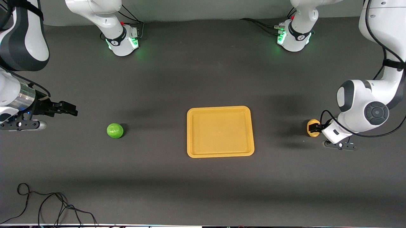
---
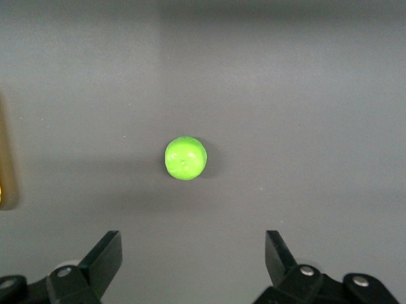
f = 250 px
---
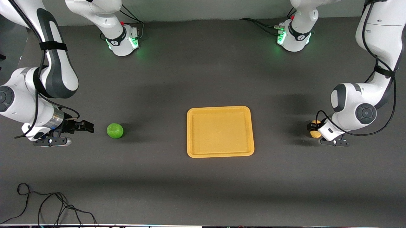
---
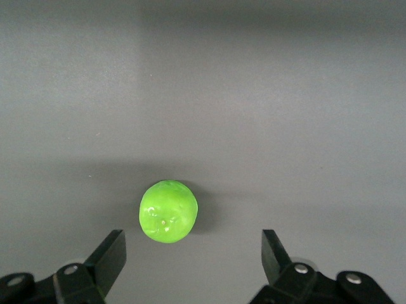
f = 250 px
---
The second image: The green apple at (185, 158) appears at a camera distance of 0.414 m.
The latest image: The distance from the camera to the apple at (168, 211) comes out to 0.292 m.
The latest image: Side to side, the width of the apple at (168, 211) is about 0.073 m.
